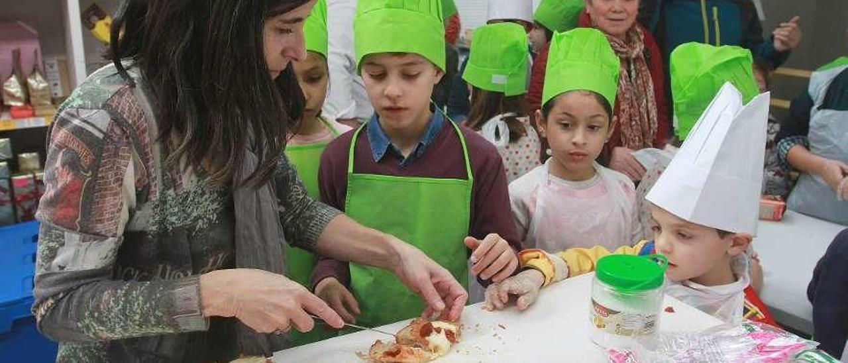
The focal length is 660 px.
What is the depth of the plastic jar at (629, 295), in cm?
98.3
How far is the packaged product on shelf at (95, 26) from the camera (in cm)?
236.1
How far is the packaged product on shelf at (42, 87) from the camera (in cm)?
222.3
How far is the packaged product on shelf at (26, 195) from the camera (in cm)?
230.3
